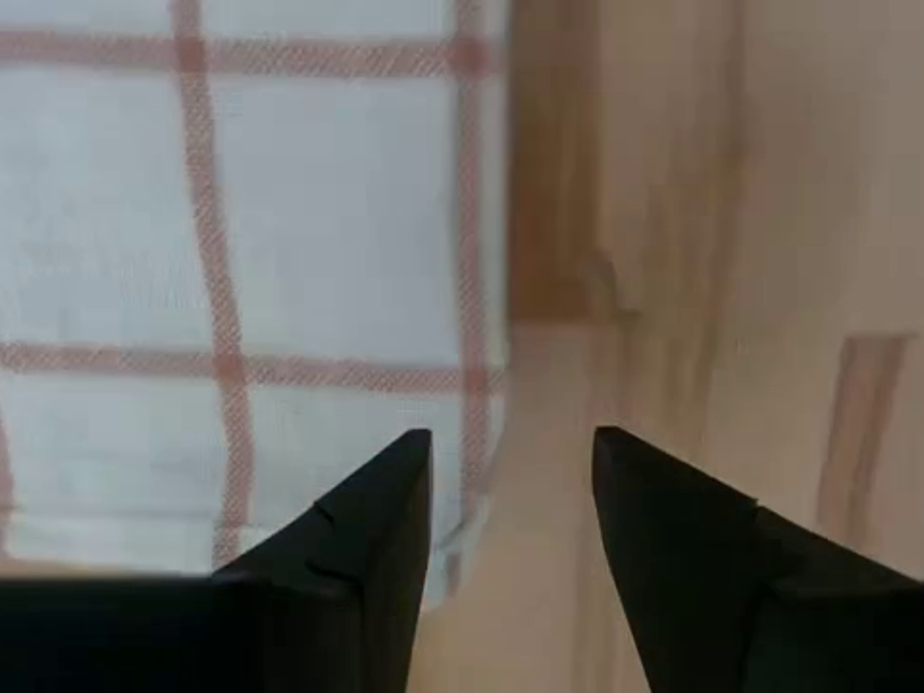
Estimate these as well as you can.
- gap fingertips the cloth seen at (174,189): 3.8 inches.
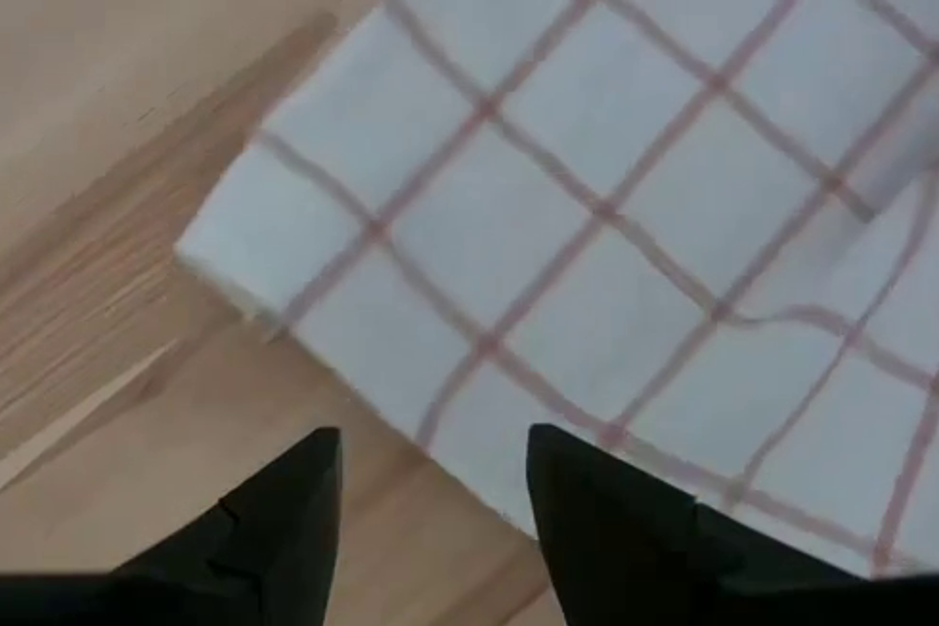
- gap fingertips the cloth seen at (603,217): 5.7 inches.
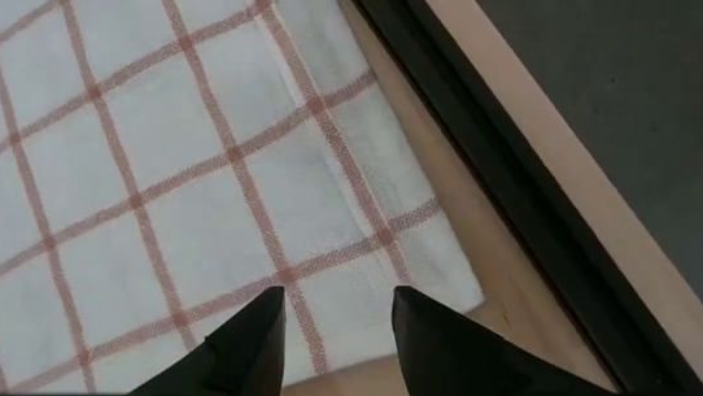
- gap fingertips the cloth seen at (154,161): 6.1 inches.
